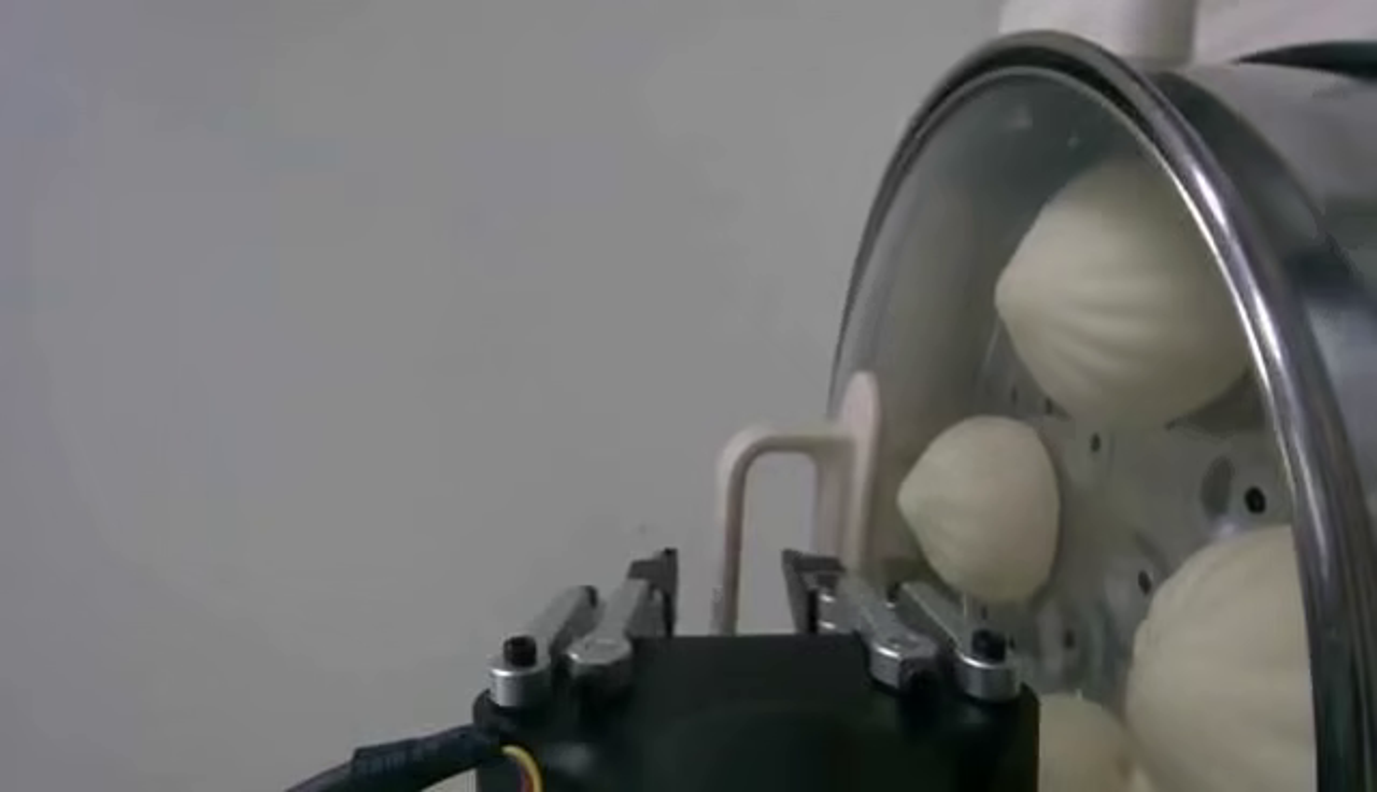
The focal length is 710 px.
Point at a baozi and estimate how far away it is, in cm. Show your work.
Location: (977, 491)
Edges: (945, 430), (1034, 590)
Size in pixels = √((1034 − 945)² + (590 − 430)²) = 183 px
Actual size ≈ 7.1 cm
Depth = focal length × actual size / size in pixels = 710 × 7.1 / 183 = 27.5 cm
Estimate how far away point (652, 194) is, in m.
0.503
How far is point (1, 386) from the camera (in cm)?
52.0
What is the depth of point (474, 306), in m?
0.513
